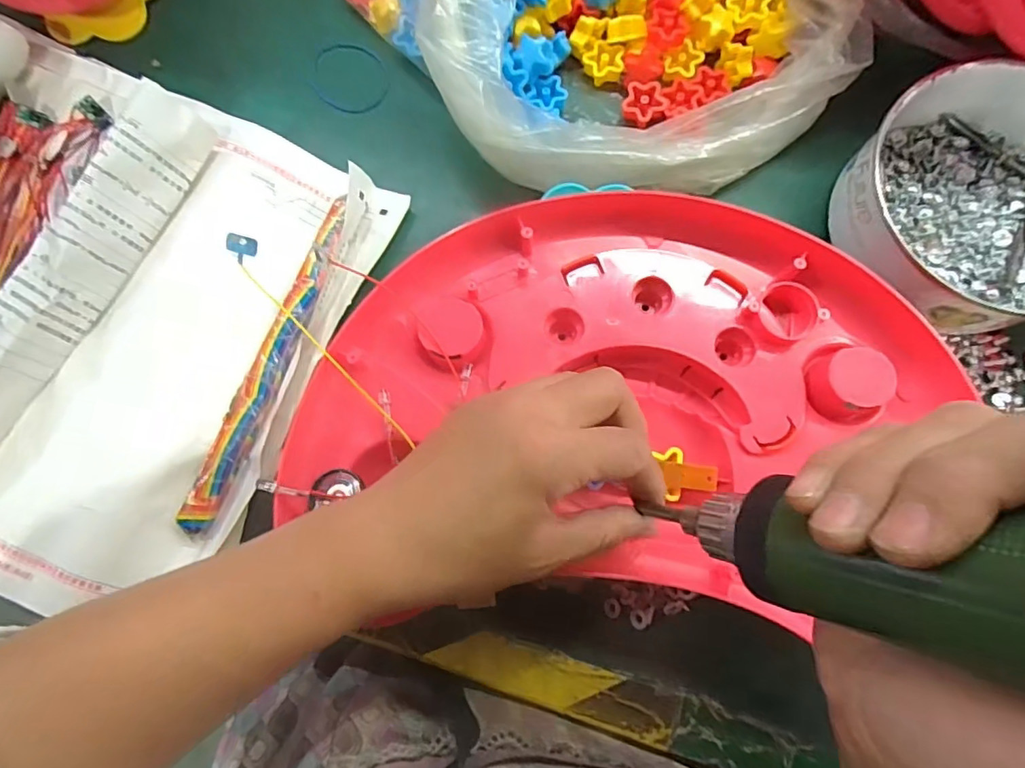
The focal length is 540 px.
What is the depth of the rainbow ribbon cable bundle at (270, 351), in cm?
30.7
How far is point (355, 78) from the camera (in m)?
0.359
